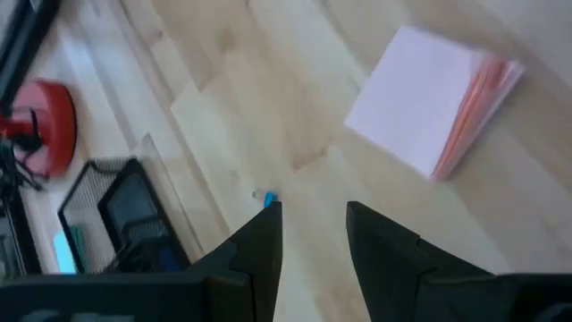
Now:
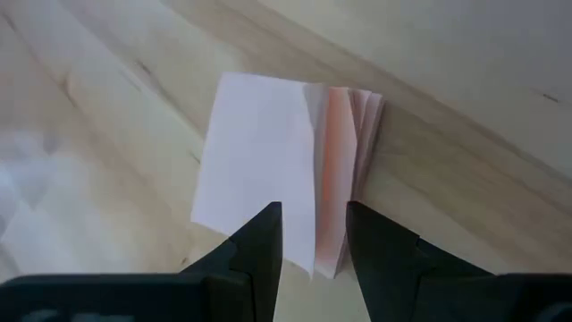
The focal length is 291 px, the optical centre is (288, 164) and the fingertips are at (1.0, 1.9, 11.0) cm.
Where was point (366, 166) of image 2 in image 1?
[490, 120]
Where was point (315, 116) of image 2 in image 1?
[470, 83]
